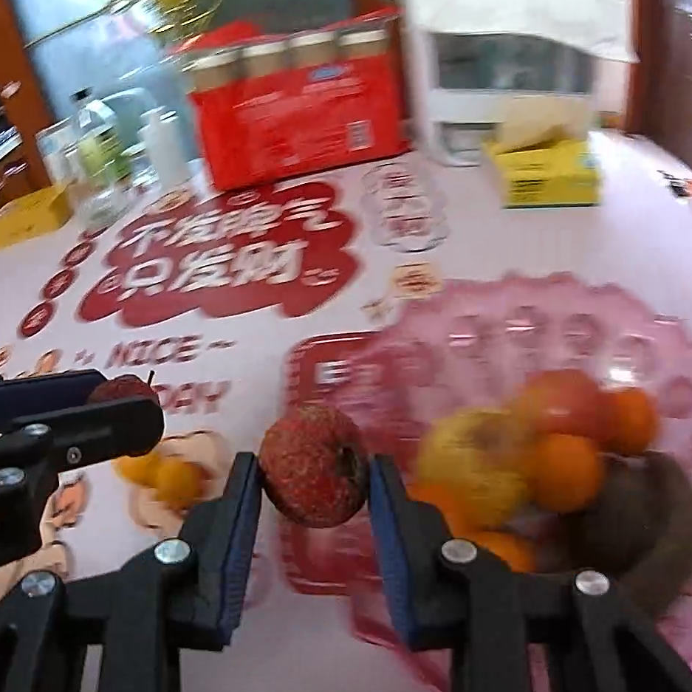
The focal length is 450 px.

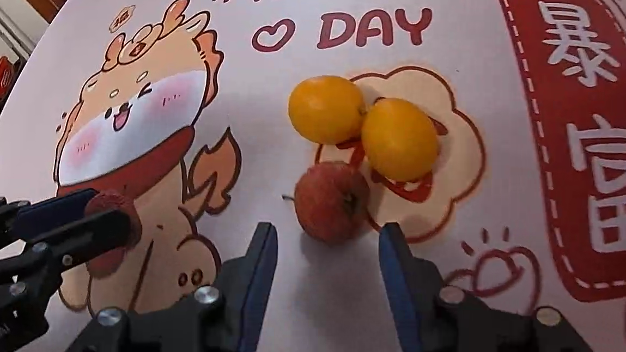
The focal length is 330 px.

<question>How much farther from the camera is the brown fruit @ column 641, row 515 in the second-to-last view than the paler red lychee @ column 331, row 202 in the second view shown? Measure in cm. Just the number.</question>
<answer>5.0</answer>
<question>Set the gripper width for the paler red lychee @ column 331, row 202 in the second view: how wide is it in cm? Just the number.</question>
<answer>2.9</answer>
